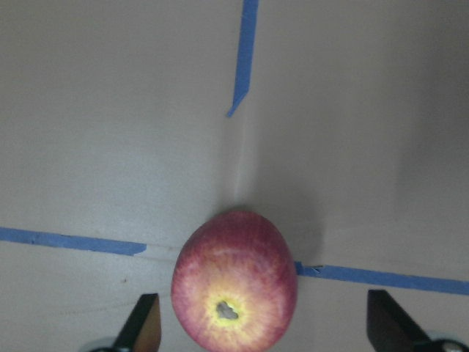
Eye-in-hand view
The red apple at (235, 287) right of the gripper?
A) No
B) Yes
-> A
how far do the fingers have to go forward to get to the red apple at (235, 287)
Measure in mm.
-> 16 mm
